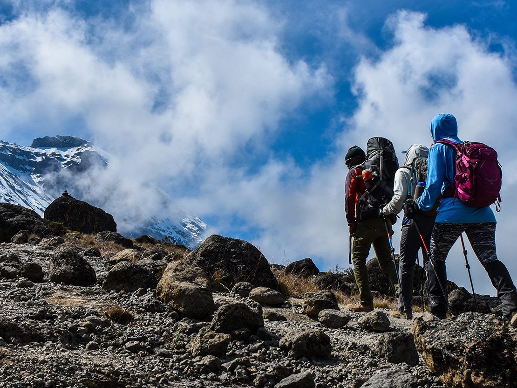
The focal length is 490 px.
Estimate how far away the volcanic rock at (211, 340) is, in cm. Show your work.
Endpoints: (187, 345), (227, 345)
True size ≈ 33.9 cm
Size in pixels = 227 − 187 = 40 px
Distance = focal length × true size / size in pixels = 490 × 33.9 / 40 = 415.3 cm
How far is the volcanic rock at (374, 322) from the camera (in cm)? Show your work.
Endpoints: (357, 322), (390, 322)
True size ≈ 33.0 cm
Size in pixels = 390 − 357 = 33 px
Distance = focal length × true size / size in pixels = 490 × 33.0 / 33 = 490.0 cm
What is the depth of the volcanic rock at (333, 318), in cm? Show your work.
Endpoints: (318, 314), (348, 321)
True size ≈ 33.9 cm
Size in pixels = √((348 − 318)² + (321 − 314)²) = 31 px
Distance = focal length × true size / size in pixels = 490 × 33.9 / 31 = 535.8 cm
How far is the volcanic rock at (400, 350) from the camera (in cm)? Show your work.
Endpoints: (375, 349), (416, 349)
True size ≈ 32.6 cm
Size in pixels = 416 − 375 = 41 px
Distance = focal length × true size / size in pixels = 490 × 32.6 / 41 = 389.6 cm
